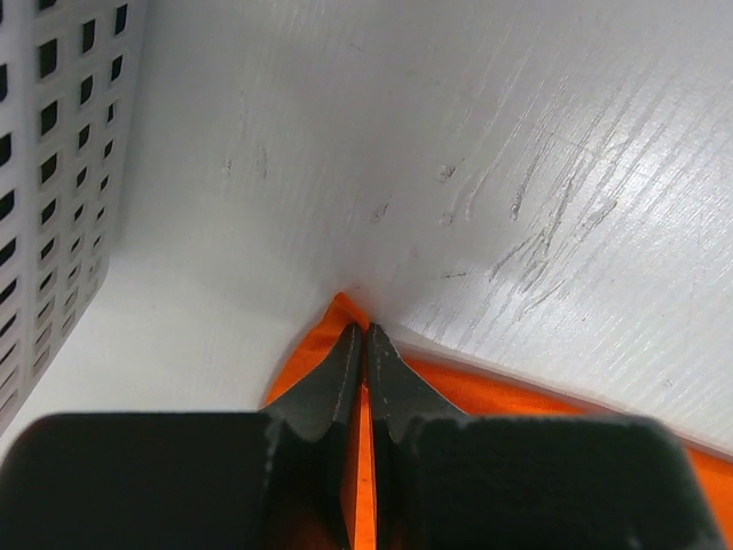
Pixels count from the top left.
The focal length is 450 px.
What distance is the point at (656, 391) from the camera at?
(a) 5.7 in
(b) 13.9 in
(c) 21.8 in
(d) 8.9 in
a
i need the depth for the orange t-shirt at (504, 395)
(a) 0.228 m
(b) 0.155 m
b
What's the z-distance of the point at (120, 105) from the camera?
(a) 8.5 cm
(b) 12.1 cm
b
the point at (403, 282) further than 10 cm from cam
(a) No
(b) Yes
b
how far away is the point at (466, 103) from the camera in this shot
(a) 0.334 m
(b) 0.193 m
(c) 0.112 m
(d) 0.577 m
c
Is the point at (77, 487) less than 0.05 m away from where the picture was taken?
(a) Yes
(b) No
a
